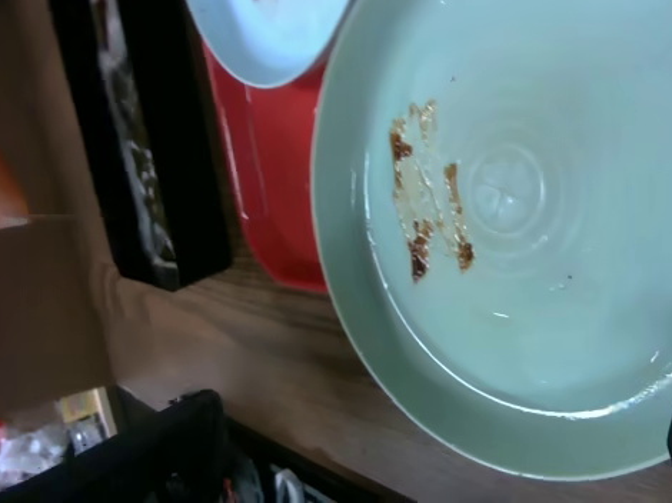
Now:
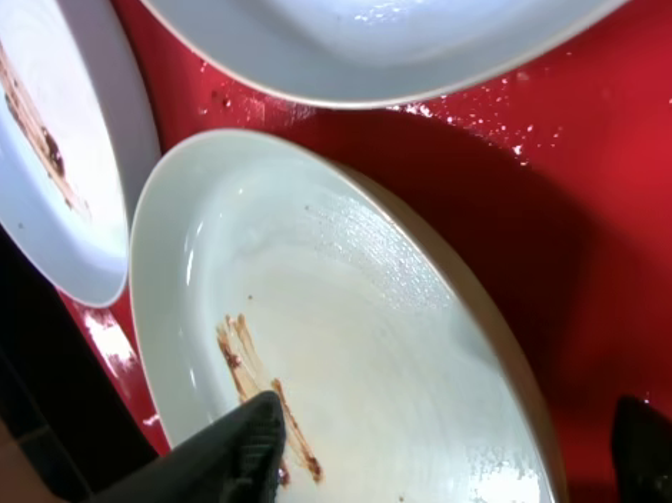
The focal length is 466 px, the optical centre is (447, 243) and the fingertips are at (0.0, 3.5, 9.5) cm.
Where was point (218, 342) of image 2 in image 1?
[389, 134]
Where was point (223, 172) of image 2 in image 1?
out of view
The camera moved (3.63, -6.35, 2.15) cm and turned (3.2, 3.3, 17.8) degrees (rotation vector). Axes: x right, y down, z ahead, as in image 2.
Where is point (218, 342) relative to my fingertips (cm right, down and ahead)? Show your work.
Same point in image 1: (389, 134)
Lens distortion: small
Corrected for the turn = (389, 134) rotated by (-3.2, -3.3, -17.8) degrees = (336, 187)
Shift in y = 187 − 342 = -155 px
Pixels from centre = 187 − 243 = -56 px
Depth = (focal length × move down − pixels from centre × move ahead) / shift = (466 × (-6.35) − (-56) × 2.15) / (-155) = (-2959.1 − (-120.4)) / (-155) = -2838.7 / (-155) = 18.3 cm
Right of the camera = (x − centre x) × depth / focal length = (218 − 447) × 18.3 / 466 = -9.0 cm
Down from the camera = (y − centre y) × depth / focal length = (342 − 243) × 18.3 / 466 = 3.9 cm
From the fingertips = (right, down, depth) − fingertips = (-9.0, 3.9, 18.3) − (0.0, 3.5, 9.5) = (-9.0, 0.4, 8.8) cm
Between the fingers? no
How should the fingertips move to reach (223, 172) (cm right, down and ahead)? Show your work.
Same point in image 1: out of view, so can't triangulate
Depth ≈ 14.1 cm
Right of the camera = (x − centre x) × depth / focal length = (223 − 447) × 14.1 / 466 = -6.8 cm
Down from the camera = (y − centre y) × depth / focal length = (172 − 243) × 14.1 / 466 = -2.1 cm
From the fingertips = (right, down, depth) − fingertips = (-6.8, -2.1, 14.1) − (0.0, 3.5, 9.5) = (-6.8, -5.6, 4.6) cm
Between the fingers? no
